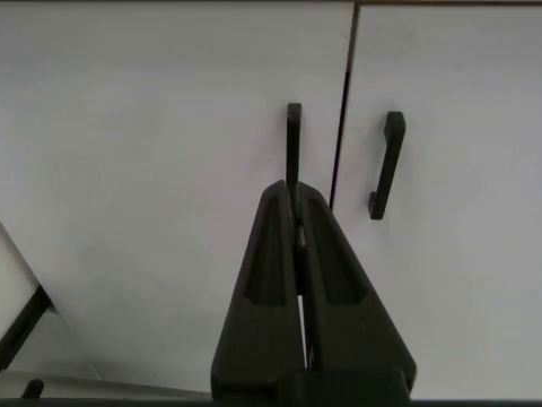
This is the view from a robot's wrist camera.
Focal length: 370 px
Query: Depth reading at the spot at 190,249, in metres?
Result: 0.423
Query: Depth reading at the spot at 102,44, in metres?
Result: 0.279
Query: Depth reading at the spot at 536,57, in metres?
Result: 0.265
Query: Depth reading at the spot at 104,118, in metres?
Result: 0.321
Query: Depth reading at the spot at 175,371, in metres?
Result: 0.631
Query: Depth reading at the spot at 433,70, in metres?
Result: 0.278
Query: What is the distance between the camera and the spot at 375,32, in metres?
Result: 0.264
Query: I'm wondering how far the spot at 104,118 is from the spot at 536,57. Report lengths in metres.
Result: 0.347
